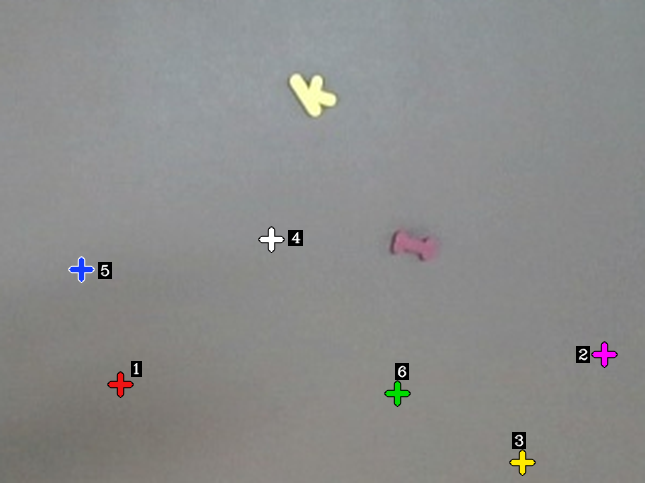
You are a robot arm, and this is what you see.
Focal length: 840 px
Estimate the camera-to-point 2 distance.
Roughly 689 millimeters
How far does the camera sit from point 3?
Roughly 686 millimeters
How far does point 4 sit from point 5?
Roughly 144 millimeters
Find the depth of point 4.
Roughly 631 millimeters
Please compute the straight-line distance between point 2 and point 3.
Roughly 109 millimeters
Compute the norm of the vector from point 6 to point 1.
Roughly 215 millimeters
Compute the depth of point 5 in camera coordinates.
Roughly 608 millimeters
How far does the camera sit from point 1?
Roughly 621 millimeters
